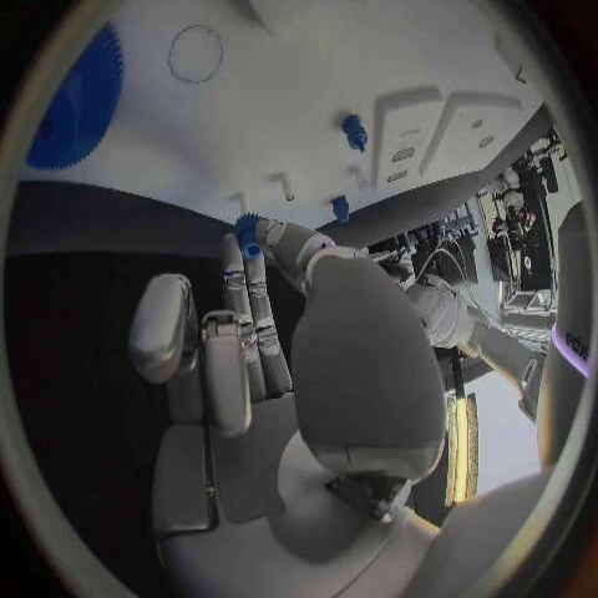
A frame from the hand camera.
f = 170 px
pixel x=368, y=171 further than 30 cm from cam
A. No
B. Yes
A
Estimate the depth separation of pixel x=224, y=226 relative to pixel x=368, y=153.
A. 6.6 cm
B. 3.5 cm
A
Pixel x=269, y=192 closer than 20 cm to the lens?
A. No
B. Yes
B
